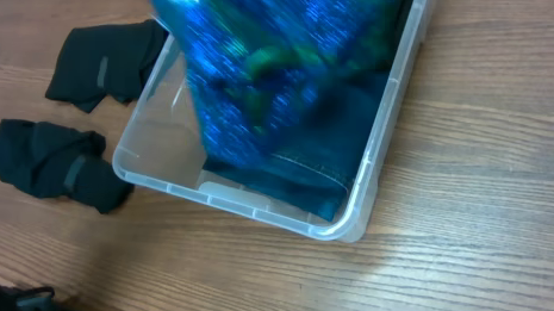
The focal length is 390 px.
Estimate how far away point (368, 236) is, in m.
0.447
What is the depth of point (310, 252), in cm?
46.2
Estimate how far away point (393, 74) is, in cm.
34.1
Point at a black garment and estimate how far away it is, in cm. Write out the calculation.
Location: (49, 163)
Edges: (53, 197), (70, 129)
Span in pixels = sqrt((70 - 53)^2 + (197 - 129)^2) = 70 px
Real span: about 10.6 cm
Distance = focal length * real span / span in pixels = 390 * 10.6 / 70 = 59.1 cm
